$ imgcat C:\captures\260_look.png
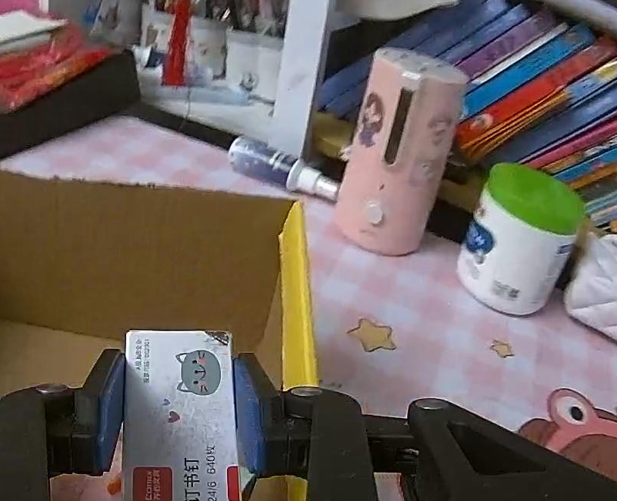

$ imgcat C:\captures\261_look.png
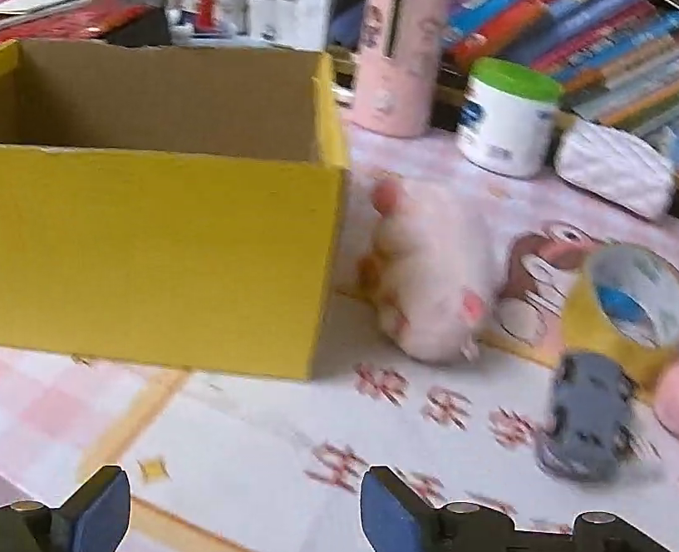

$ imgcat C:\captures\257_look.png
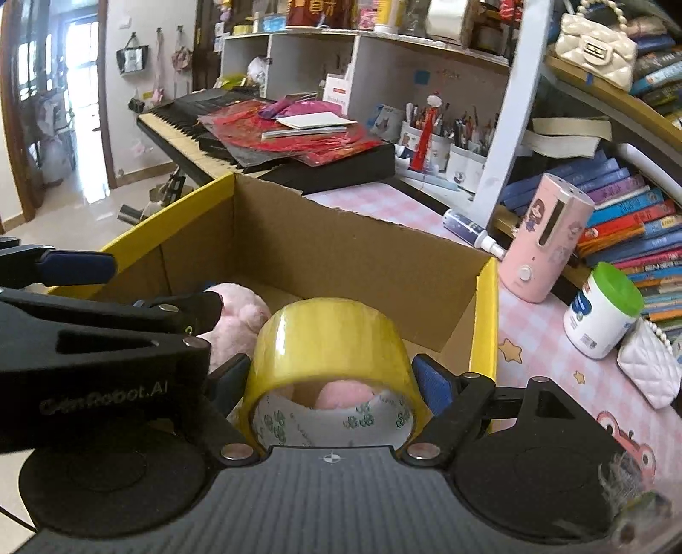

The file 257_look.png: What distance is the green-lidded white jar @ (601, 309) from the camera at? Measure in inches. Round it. approximately 11 inches
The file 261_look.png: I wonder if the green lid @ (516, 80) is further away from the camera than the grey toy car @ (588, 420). yes
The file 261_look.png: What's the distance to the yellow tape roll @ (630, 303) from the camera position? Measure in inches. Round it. approximately 16 inches
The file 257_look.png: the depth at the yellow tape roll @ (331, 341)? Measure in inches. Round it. approximately 4 inches
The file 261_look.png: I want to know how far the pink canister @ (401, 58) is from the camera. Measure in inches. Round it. approximately 23 inches
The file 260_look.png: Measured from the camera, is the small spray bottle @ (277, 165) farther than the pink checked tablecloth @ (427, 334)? yes
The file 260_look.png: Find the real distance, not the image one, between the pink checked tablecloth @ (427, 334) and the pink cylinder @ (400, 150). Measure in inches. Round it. approximately 6 inches
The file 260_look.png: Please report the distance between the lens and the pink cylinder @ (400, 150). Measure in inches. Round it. approximately 18 inches
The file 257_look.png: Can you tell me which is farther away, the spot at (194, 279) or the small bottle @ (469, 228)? the small bottle @ (469, 228)
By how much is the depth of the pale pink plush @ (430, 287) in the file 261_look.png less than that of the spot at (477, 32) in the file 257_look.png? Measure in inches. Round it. 3 inches
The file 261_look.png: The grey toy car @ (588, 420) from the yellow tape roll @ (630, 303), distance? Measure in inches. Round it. approximately 7 inches
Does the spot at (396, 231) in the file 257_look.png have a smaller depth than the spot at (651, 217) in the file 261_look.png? yes
